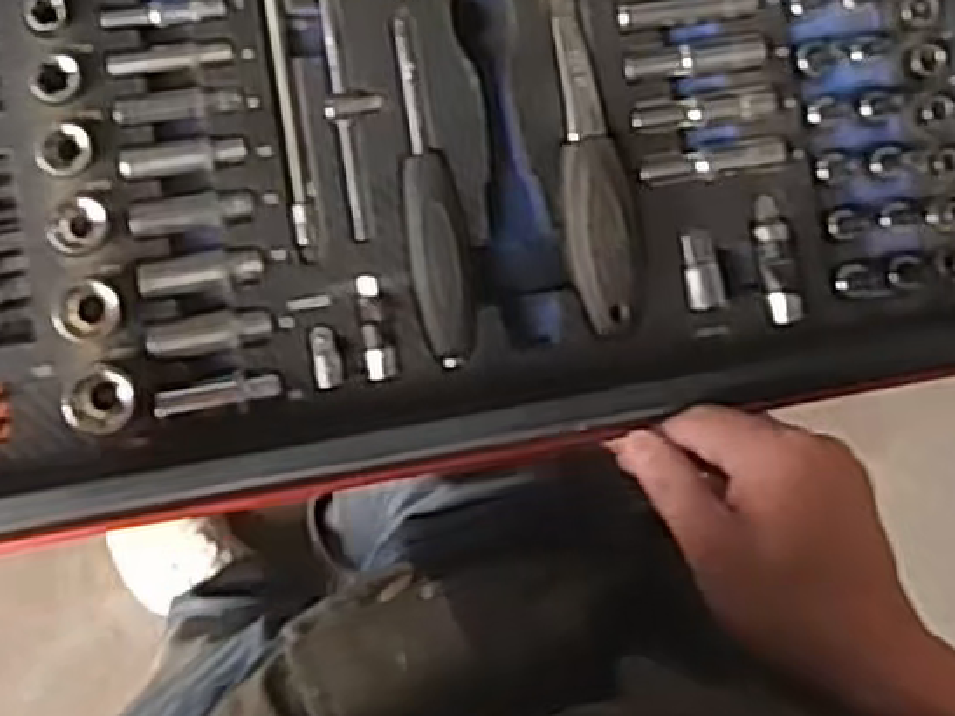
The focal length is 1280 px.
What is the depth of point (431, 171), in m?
0.538
